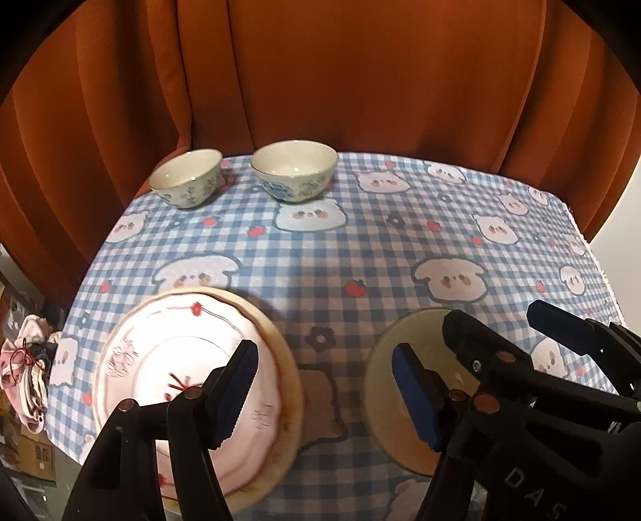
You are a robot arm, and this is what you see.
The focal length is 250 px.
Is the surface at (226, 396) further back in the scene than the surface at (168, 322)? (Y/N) N
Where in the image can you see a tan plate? (287, 372)
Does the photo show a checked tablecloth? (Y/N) Y
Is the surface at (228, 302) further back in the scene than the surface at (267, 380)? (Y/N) Y
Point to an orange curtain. (361, 80)
